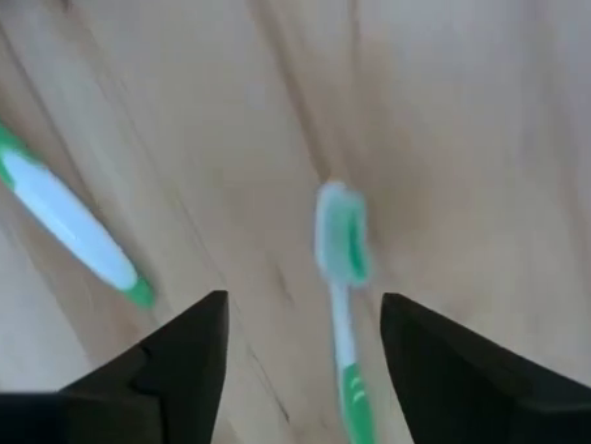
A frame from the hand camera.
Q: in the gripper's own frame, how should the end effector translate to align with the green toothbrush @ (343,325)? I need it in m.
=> 0.018 m to the right, then 0.029 m down
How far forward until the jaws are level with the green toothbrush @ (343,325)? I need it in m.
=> 0.037 m
